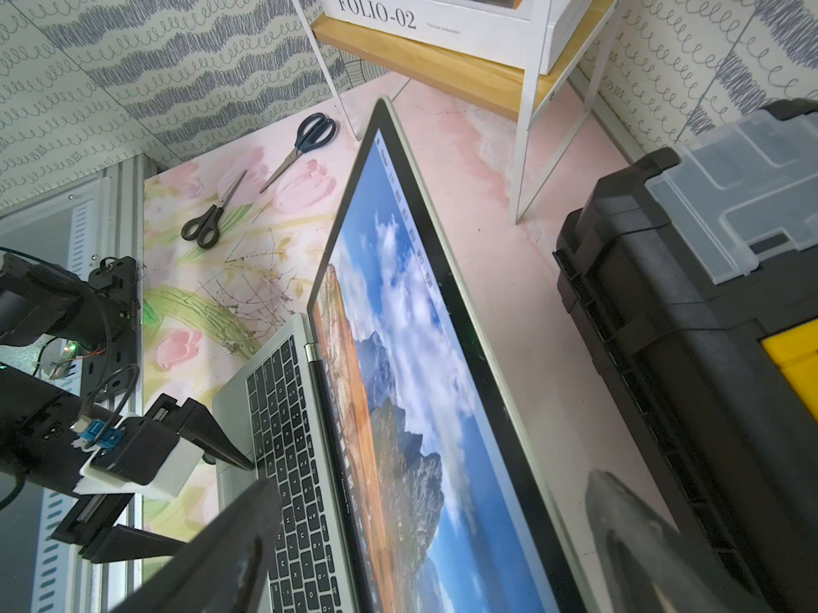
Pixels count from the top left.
> Which of the black-and-yellow toolbox at column 740, row 317 or the laptop lid at column 400, row 328 is nearest the gripper's fingertips?
the laptop lid
